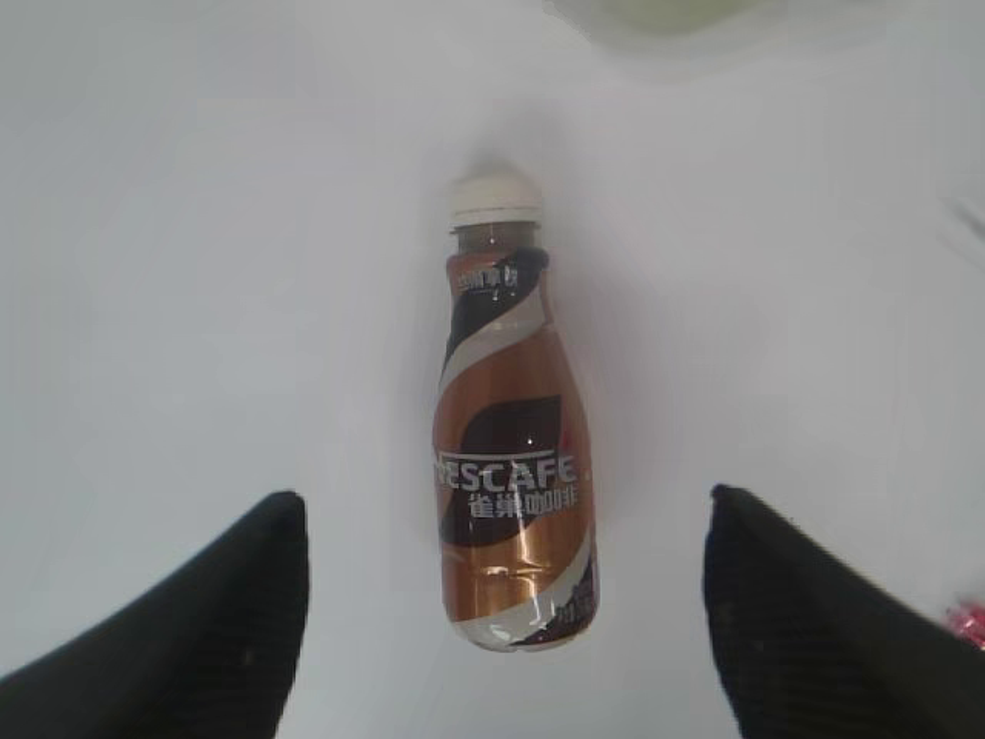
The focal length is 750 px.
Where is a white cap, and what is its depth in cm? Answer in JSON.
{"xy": [497, 200], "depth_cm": 26.2}
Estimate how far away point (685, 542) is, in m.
0.32
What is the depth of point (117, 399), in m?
0.31
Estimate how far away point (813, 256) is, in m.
0.29
